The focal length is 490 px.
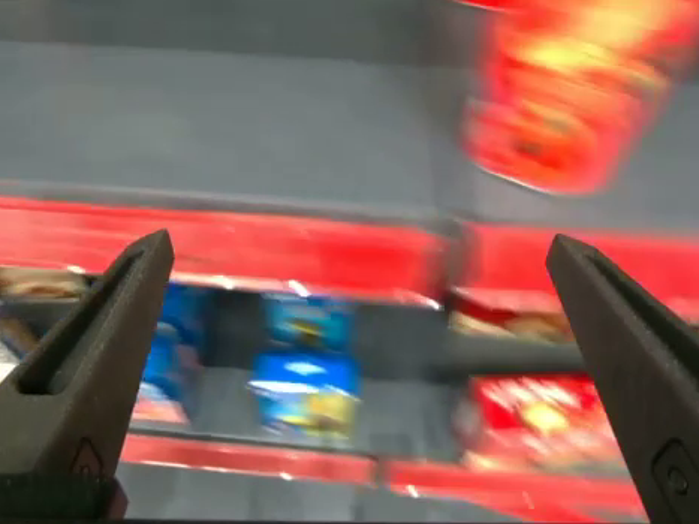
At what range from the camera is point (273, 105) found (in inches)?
12.85

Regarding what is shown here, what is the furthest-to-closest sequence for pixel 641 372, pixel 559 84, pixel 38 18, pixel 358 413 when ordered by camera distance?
pixel 358 413 → pixel 38 18 → pixel 559 84 → pixel 641 372

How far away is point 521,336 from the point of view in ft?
2.170

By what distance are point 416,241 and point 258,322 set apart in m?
0.410

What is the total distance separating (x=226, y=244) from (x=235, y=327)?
0.389 meters

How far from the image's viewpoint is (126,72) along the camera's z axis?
336mm

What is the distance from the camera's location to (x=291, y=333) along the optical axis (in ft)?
1.964

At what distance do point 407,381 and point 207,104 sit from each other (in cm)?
43.1

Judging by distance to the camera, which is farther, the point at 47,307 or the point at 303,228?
the point at 47,307

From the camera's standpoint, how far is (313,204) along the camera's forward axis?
10.93 inches

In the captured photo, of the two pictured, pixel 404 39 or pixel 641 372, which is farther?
pixel 404 39

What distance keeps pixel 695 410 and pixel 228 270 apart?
242 millimetres

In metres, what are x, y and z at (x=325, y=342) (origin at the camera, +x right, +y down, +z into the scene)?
(-0.030, 0.098, 0.597)

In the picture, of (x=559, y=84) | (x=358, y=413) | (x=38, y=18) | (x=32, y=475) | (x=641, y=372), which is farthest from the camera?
(x=358, y=413)

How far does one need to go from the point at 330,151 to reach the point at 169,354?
0.312 meters

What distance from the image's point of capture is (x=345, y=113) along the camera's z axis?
32.8 centimetres

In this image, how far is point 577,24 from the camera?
0.749 ft

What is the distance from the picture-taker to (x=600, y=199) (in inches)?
11.65

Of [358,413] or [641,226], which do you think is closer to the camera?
[641,226]

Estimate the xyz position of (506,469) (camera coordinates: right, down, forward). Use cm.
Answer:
(17.9, 23.8, 56.6)

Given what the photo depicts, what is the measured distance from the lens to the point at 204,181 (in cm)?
27.9

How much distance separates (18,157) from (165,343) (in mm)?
270

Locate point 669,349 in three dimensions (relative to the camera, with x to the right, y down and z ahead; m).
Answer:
(0.057, 0.016, 0.089)
